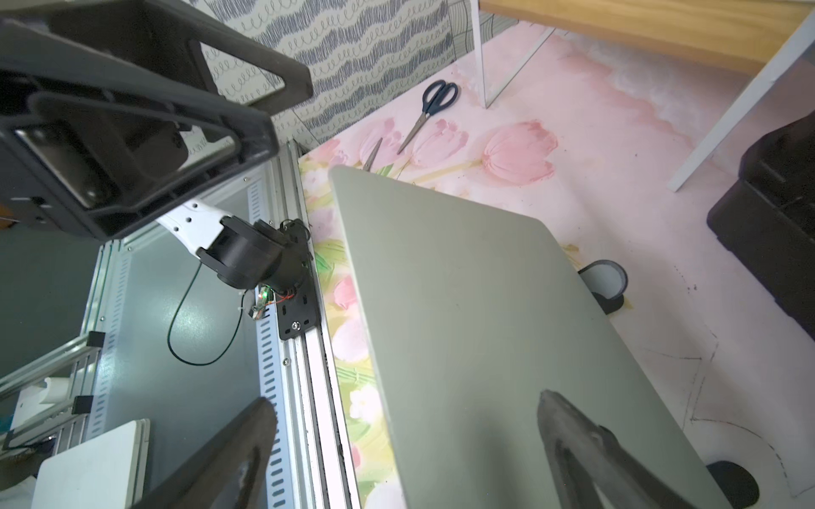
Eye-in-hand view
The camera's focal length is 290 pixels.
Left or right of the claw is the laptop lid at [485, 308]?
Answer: Right, that's it.
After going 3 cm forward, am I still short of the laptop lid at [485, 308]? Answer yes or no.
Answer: yes
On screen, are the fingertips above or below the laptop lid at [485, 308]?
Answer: The fingertips appear below the laptop lid at [485, 308] in the shot.
